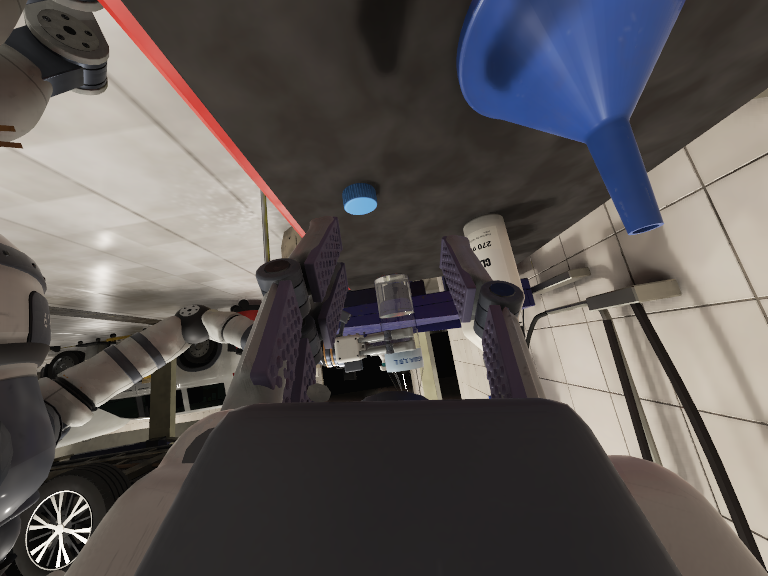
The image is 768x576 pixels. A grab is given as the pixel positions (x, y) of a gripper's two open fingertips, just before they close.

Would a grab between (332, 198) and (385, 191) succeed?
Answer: Yes

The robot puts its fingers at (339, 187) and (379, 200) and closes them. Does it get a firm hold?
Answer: Yes

